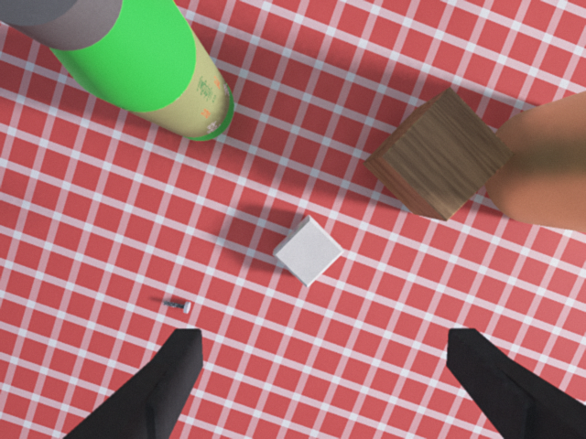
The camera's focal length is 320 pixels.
Q1. Which way is the block near (439,157) from the fingertips, left or right, and how far? Round it.
A1. 6 cm to the right.

Q2. Going 11 cm along the direction the fingers point: short of the block near (439,157) still? Answer yes or no.
A2. No.

Q3. Which is closer to the gripper's jaws: the bolt near (179,305), or the bottle near (132,58)?
A3. The bottle.

Q4. How much left-right adjustment before the fingers are lined up with the surface at (111,131)? Round it.
A4. 12 cm to the left.

